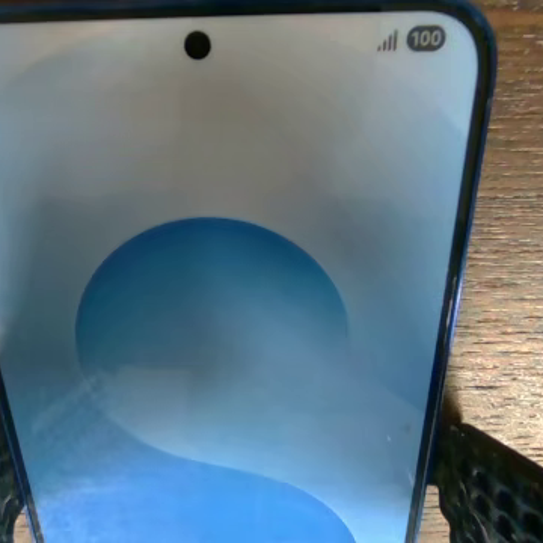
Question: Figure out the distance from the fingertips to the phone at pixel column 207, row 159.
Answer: My estimate: 0.056 m.

